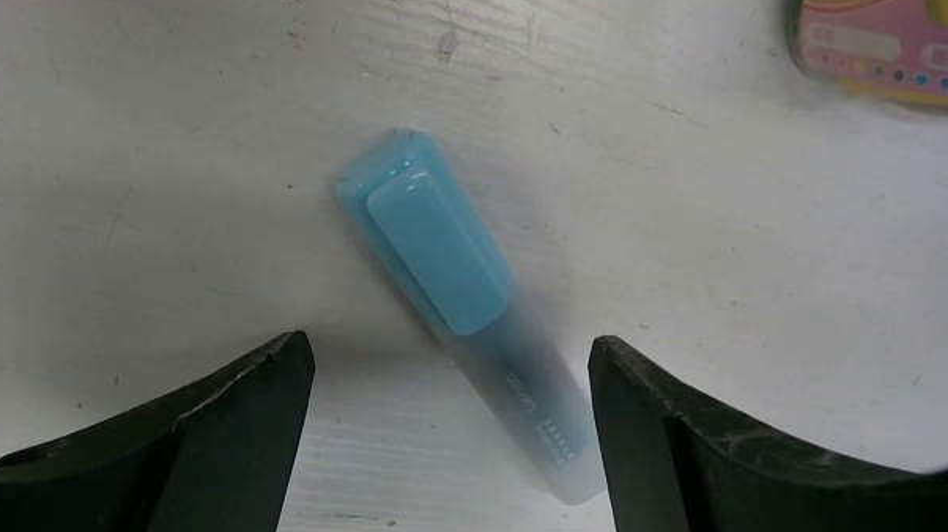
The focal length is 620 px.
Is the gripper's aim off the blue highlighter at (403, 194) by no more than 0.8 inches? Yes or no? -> no
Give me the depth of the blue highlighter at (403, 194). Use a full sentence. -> The picture puts the blue highlighter at (403, 194) at a depth of 5.1 inches.
